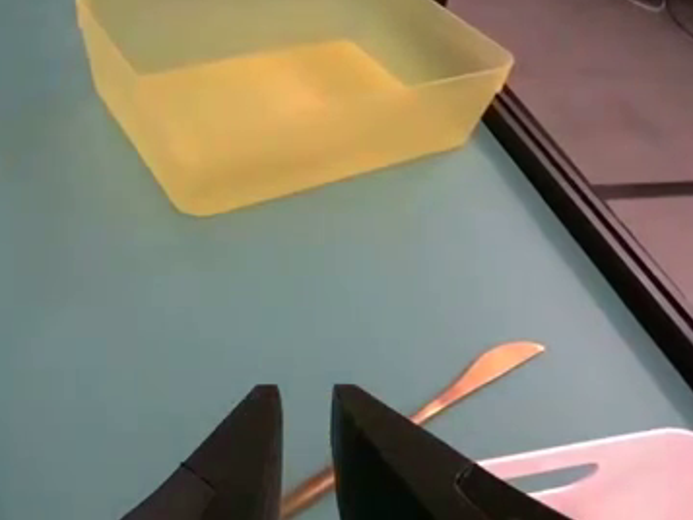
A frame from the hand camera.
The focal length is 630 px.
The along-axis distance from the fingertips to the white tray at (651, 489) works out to 9.8 cm.
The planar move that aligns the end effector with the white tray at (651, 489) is 13.5 cm to the right and 8.9 cm down.
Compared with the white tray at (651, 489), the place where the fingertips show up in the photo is higher.
